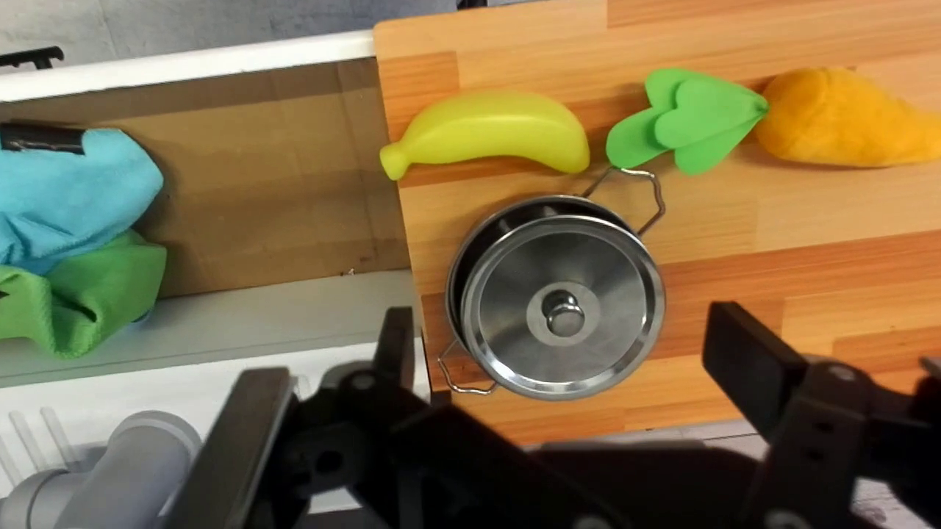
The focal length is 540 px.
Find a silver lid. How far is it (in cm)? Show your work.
Position in the image: (507, 294)
Opposite edges: (462, 307), (664, 307)
Size in pixels = 664 - 462 = 202 px
Actual size ≈ 9.7 cm
Distance = focal length · actual size / size in pixels = 540 · 9.7 / 202 = 25.9 cm
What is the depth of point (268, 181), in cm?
37.6
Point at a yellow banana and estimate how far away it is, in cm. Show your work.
Position in the image: (500, 132)
Opposite edges: (400, 137), (583, 129)
Size in pixels = √((583 - 400)² + (137 - 129)²) = 183 px
Actual size ≈ 8.4 cm
Distance = focal length · actual size / size in pixels = 540 · 8.4 / 183 = 24.8 cm
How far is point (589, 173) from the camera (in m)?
0.273
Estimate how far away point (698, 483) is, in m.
0.084
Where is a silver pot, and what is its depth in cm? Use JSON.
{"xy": [457, 279], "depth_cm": 26.6}
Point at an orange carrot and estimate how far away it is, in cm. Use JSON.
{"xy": [845, 121], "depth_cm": 23.3}
